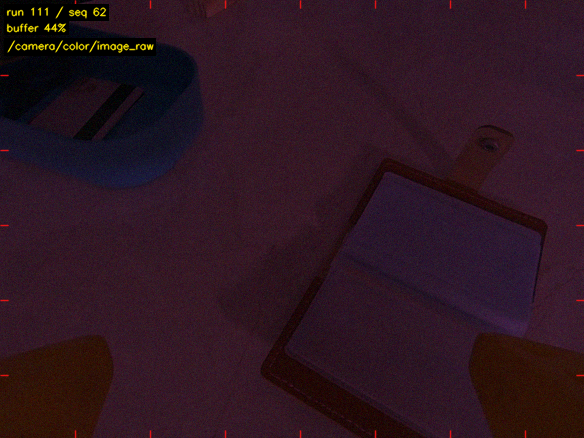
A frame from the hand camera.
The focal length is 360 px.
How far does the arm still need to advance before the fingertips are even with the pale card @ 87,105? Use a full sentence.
Measured along the approach axis, the fingertips are short of the pale card @ 87,105 by 0.201 m.
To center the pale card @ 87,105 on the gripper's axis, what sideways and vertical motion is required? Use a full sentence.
For the TCP to aim directly at the pale card @ 87,105, the required in-plane correction is 0.145 m left and 0.034 m up.
